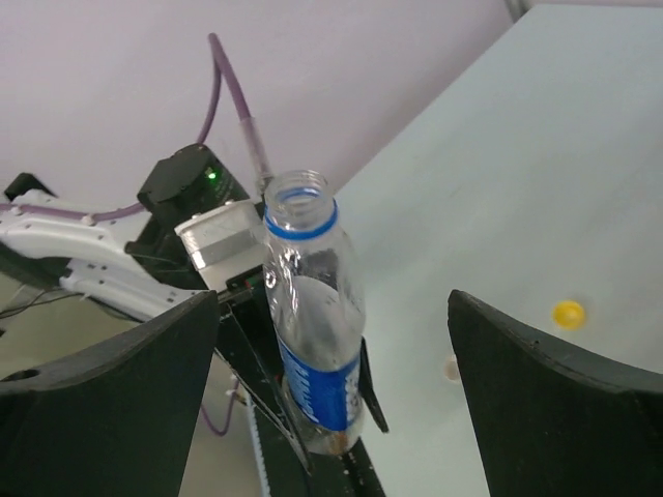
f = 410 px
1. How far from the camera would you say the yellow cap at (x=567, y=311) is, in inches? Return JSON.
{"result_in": 16.6}
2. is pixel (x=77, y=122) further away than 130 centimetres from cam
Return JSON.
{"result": false}
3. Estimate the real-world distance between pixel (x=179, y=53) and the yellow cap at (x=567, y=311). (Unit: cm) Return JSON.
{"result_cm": 69.2}
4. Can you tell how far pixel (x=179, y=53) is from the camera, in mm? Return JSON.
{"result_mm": 677}
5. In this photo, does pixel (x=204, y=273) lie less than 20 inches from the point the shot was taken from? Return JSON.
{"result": true}
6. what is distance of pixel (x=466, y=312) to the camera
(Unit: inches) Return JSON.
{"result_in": 5.0}
